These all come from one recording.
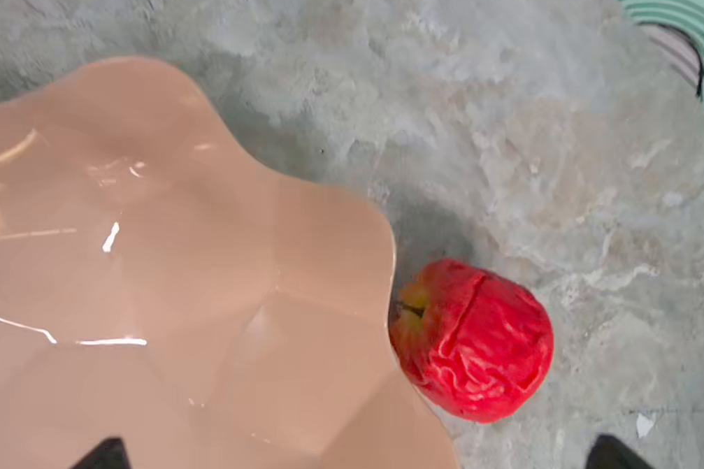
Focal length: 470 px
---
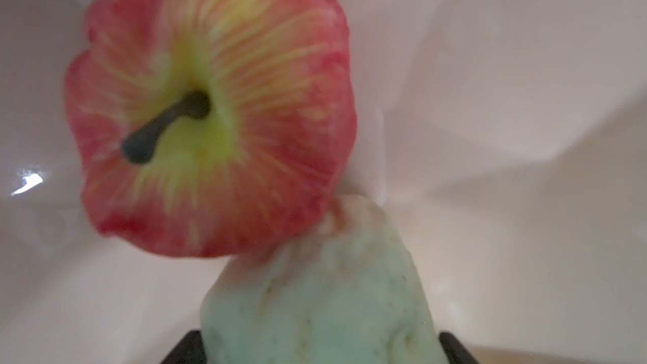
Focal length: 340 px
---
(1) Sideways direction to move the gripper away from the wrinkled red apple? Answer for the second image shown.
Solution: right
